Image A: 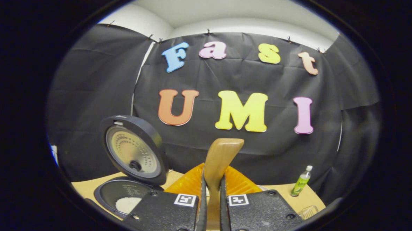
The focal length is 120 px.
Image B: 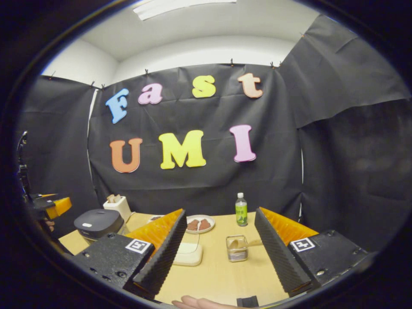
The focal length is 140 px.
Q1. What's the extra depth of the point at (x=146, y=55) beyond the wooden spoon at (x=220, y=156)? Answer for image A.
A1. 79.4 centimetres

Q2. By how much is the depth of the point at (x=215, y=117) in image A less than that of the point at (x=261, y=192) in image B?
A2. 23.5 centimetres

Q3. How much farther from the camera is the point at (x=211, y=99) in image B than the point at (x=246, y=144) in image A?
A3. 36.8 centimetres

